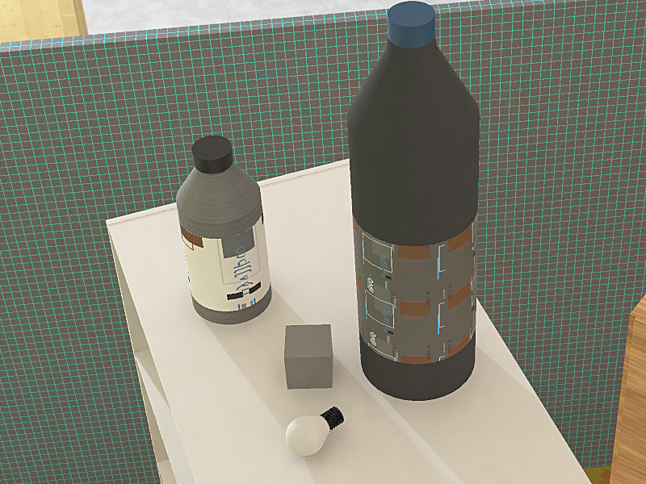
camera-to-cube at (308, 356) distance	105cm.
pixel (350, 254) depth	118cm.
distance from camera to the bottle at (415, 214)	94cm.
straight-line distance the bulb at (312, 431) to pixel (273, 123)	74cm.
measured depth of the bulb at (312, 431)	101cm.
which farther pixel (273, 123) vs pixel (136, 320)	Pixel (273, 123).
